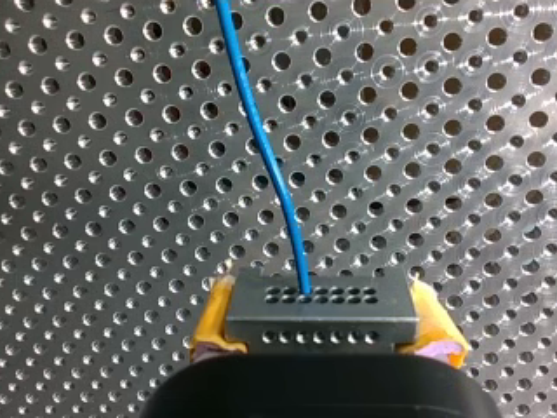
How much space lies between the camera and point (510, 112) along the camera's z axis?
0.814 feet

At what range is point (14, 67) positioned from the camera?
27.7 centimetres

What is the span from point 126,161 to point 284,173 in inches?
3.35

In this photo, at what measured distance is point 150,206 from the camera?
0.970ft

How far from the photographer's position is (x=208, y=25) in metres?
0.255

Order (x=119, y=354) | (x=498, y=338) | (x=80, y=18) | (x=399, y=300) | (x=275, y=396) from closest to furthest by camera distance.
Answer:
(x=275, y=396)
(x=399, y=300)
(x=80, y=18)
(x=498, y=338)
(x=119, y=354)

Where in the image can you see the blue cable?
(263, 148)

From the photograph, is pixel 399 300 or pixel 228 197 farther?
pixel 228 197

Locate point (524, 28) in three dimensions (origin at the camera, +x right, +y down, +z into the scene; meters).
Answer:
(0.112, -0.082, 0.234)

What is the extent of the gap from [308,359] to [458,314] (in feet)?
0.768

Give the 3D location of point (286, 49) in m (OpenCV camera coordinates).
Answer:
(0.004, -0.076, 0.253)

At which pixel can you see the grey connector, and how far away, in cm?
[321, 309], 11.2 cm

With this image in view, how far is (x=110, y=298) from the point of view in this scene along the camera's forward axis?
12.73 inches

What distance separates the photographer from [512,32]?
23.5 cm

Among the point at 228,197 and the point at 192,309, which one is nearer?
the point at 228,197

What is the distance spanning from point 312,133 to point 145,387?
0.666 ft

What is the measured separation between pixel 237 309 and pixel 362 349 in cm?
2.8

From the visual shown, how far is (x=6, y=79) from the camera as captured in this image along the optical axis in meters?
0.281

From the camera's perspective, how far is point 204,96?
26.8 centimetres
